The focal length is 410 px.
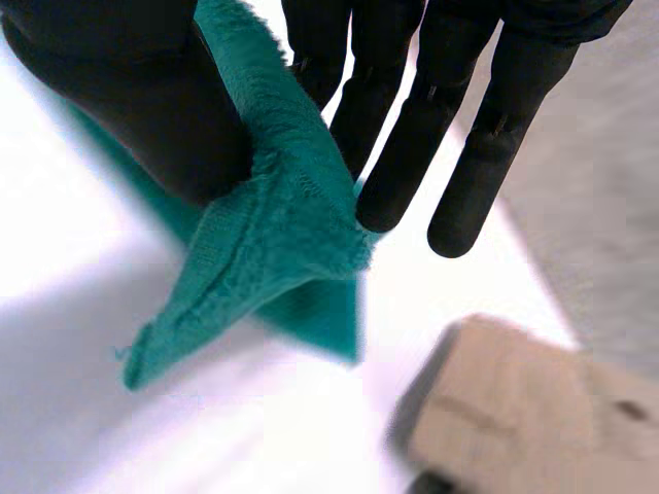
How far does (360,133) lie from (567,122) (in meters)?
0.537

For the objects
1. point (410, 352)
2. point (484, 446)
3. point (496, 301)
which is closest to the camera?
point (484, 446)

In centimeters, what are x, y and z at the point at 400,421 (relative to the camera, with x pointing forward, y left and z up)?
(32.4, -6.0, -14.3)

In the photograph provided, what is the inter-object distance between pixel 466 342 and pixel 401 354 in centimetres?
5.6

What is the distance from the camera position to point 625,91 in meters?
0.504

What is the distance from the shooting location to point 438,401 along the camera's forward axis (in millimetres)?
277

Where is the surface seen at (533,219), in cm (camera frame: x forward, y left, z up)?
(60.9, -31.4, 3.6)

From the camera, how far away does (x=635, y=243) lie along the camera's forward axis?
0.538 meters

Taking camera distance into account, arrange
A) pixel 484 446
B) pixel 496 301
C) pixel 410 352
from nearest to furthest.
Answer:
pixel 484 446 < pixel 410 352 < pixel 496 301

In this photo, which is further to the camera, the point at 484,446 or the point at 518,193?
the point at 518,193

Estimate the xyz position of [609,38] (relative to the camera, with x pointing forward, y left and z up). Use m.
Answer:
(0.501, -0.353, 0.256)

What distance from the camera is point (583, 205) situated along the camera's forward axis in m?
0.564

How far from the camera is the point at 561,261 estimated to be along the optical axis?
600 mm

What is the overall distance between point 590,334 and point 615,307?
57 mm

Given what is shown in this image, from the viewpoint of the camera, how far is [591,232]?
1.858ft

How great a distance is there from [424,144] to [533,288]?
0.557 meters

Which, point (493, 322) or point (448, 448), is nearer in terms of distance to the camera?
point (448, 448)

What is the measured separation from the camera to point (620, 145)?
52.2 centimetres

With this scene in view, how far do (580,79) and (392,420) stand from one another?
50.0 cm

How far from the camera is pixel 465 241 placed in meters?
0.124

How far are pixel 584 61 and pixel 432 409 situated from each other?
0.504m

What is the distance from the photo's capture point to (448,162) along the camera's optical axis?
0.600 metres
